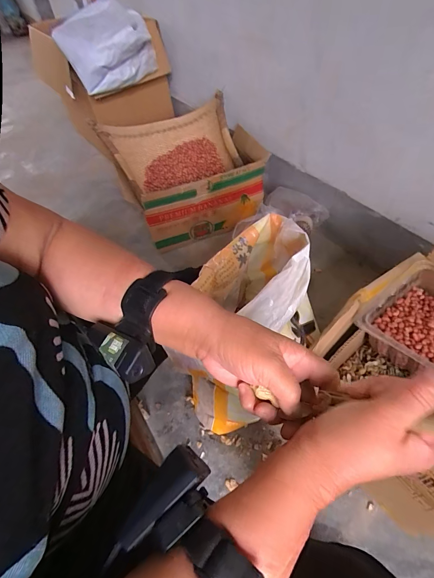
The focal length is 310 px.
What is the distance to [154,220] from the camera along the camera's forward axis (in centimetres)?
106.8

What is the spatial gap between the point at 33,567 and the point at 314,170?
1.115 metres

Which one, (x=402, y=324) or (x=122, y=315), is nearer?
(x=122, y=315)

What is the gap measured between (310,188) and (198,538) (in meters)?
1.082

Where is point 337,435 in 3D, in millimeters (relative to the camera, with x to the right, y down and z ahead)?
(83, 101, 212)

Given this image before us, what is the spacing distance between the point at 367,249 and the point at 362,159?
27.7 cm

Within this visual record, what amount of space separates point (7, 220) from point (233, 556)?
0.300 m

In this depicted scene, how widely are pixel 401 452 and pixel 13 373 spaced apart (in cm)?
26.4

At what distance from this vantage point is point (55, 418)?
24.4 cm

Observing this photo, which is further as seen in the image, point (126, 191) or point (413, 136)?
point (126, 191)

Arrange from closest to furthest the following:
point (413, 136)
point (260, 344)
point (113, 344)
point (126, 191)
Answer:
point (260, 344), point (113, 344), point (413, 136), point (126, 191)

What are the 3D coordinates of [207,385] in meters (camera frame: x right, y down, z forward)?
(-0.020, 0.207, 0.663)

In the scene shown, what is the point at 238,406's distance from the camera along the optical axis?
65.2cm

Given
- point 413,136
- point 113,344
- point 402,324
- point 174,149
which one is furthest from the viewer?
point 174,149

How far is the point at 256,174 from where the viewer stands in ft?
3.414

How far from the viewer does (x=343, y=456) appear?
0.205 metres

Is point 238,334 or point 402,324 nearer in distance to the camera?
point 238,334

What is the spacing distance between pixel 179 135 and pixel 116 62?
39.3 centimetres

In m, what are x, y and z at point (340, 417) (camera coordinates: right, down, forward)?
(0.088, 0.092, 0.219)

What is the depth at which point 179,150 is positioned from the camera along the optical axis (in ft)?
4.081

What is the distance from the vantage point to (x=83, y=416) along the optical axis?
0.966 feet

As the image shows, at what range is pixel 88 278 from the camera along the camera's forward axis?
30.3 centimetres

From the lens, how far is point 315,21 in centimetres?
82.0
